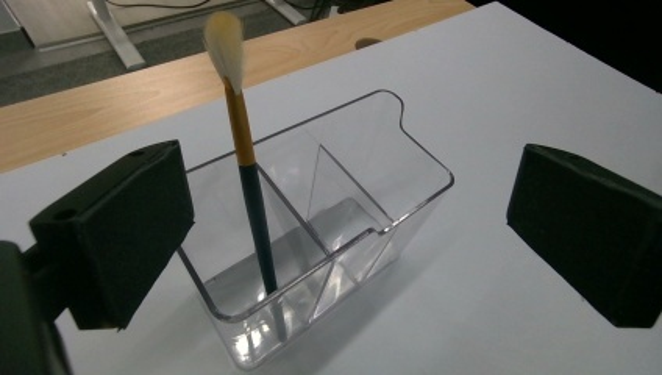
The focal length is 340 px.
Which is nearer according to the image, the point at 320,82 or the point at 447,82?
the point at 320,82

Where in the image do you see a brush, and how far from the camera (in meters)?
(249, 171), 0.140 meters

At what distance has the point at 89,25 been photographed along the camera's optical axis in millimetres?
1437

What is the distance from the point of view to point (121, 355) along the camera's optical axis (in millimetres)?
178

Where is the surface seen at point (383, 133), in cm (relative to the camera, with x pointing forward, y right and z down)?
(19.7, 3.0, -3.1)

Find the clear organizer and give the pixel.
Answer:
(375, 203)

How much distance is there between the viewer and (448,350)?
0.670 feet

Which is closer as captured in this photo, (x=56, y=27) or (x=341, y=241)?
(x=341, y=241)

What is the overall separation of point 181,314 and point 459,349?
0.549ft

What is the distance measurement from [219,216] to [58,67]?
1.521 m

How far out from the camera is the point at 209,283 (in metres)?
0.206

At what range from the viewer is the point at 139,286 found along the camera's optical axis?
0.225ft

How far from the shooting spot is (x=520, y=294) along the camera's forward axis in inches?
9.22

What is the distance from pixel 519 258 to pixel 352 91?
21.5cm

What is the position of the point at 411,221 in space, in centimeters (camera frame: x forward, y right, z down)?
(16.7, 3.9, 1.6)

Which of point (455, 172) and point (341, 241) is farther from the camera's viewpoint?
point (455, 172)

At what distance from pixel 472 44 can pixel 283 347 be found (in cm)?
42.5

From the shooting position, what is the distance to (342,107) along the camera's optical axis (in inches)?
6.60

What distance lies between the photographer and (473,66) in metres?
0.406
